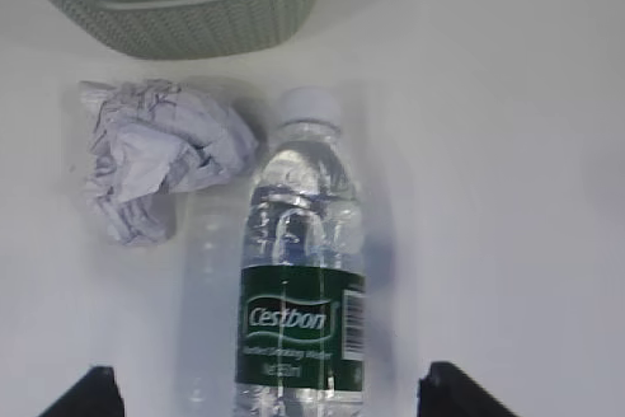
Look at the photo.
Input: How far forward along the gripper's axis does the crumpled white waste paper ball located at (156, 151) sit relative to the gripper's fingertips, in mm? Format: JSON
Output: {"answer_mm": 201}
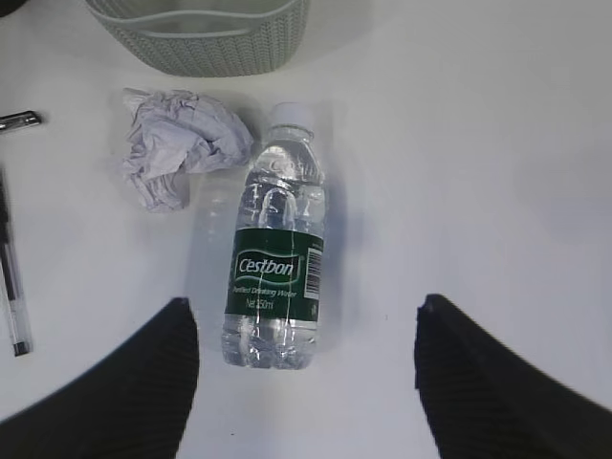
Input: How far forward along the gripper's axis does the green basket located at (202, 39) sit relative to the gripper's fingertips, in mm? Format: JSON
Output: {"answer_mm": 225}
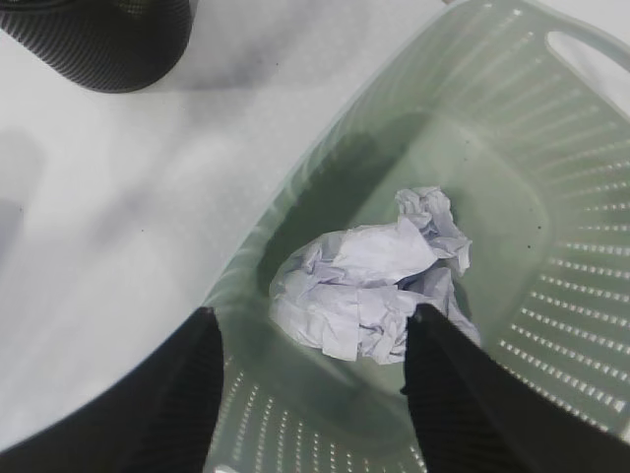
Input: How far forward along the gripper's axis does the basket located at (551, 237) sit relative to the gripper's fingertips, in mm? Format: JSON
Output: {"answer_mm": 141}
